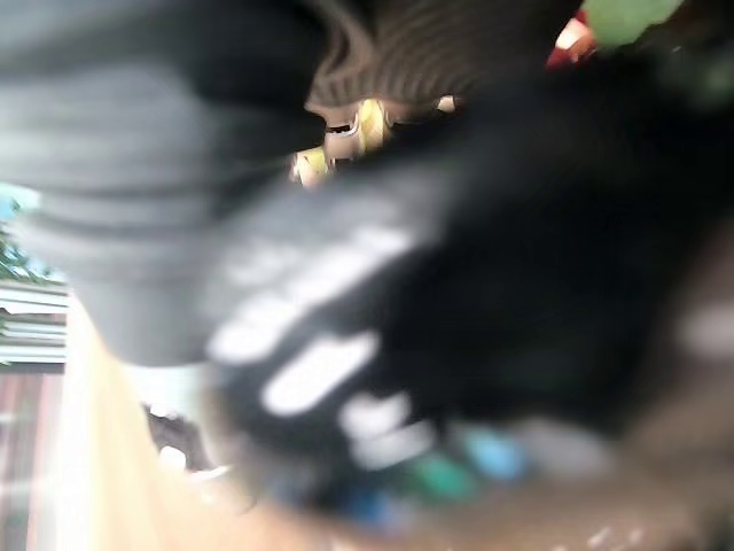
Prompt: Along the viewing direction, how far away is the spot at pixel [689, 256]?
Response: 83 millimetres

Prompt: What's the distance from my viewpoint to the spot at pixel [193, 479]?
Response: 107 millimetres

Prompt: By how much does the camera's distance to the spot at pixel [393, 433] exceed its distance to the spot at pixel [118, 148]?
Response: 29 millimetres

Prompt: Next, the distance between the spot at pixel [393, 433] and the spot at pixel [696, 126].
Response: 95 millimetres

Prompt: Estimate the distance between the camera and the spot at pixel [125, 347].
Response: 83 millimetres

Prompt: I want to know how far the spot at pixel [696, 126] is from the camera.
Response: 78 millimetres

